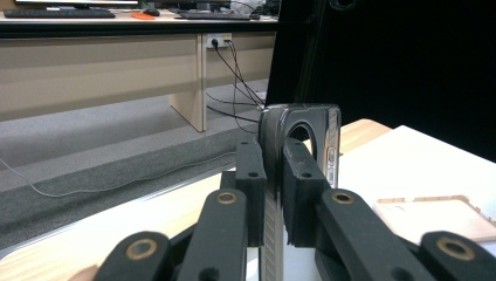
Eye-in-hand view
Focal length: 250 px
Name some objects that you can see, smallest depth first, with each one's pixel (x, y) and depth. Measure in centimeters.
1. wooden desk: [88, 241], 32.8 cm
2. beige plastic tray: [413, 218], 37.4 cm
3. wooden desk: [49, 66], 116.8 cm
4. black keyboard: [104, 14], 130.2 cm
5. black keyboard: [185, 15], 151.3 cm
6. white power outlet: [222, 39], 153.2 cm

